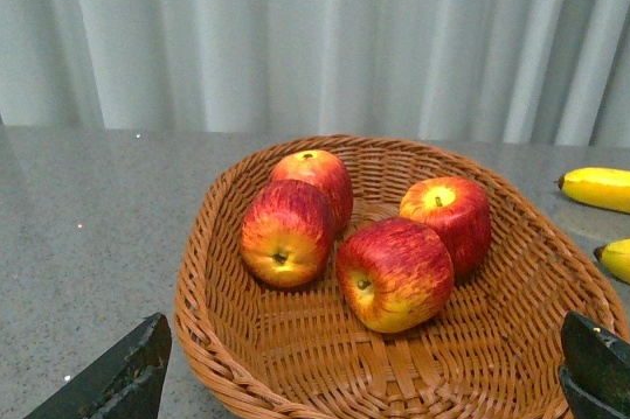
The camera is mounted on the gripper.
The gripper must shift which way to line up with the red-and-yellow apple near (289, 224), left or right? left
How far left/right must the TCP travel to sit in line with the apple basket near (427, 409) (inches)? Roughly is fine. Number only. Use signs: + is right. +2
What is the depth gap between the gripper fingertips and the apple basket, along the approach direction only (inches)? Roughly is fine. Number only. 3
how far is the red-and-yellow apple near (289, 224) in front of gripper along the direction its pointing
Report lengths in inches. Roughly is fine. Number only. 7
